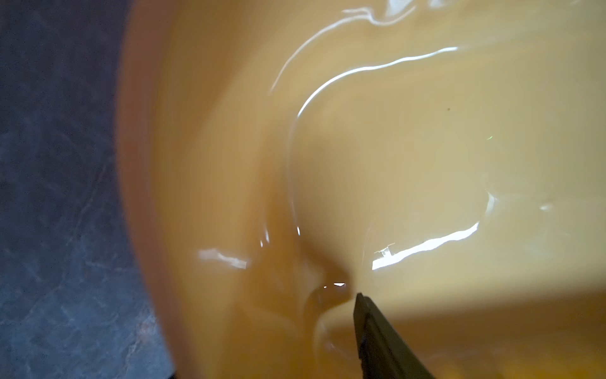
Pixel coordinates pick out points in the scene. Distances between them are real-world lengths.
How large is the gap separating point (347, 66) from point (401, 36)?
0.019 metres

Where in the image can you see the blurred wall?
[229, 164]

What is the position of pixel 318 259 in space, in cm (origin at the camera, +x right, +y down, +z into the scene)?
(0.8, 3.1, 9.8)

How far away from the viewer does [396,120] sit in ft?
0.267

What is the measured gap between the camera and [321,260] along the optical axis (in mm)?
98

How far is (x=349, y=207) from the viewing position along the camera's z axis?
0.092 meters

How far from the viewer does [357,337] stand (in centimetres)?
9.1

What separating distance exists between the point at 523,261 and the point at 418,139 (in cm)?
7.1

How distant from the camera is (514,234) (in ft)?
0.297

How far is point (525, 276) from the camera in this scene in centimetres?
9.4

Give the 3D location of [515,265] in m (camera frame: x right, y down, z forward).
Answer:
(0.095, 0.032, 0.093)

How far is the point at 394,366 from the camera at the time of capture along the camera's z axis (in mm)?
59

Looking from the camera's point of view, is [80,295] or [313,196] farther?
[80,295]

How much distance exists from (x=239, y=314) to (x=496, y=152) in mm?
117

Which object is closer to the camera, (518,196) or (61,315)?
(518,196)

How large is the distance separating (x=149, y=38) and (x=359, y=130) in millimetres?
91

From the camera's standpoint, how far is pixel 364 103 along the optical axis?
0.263 ft
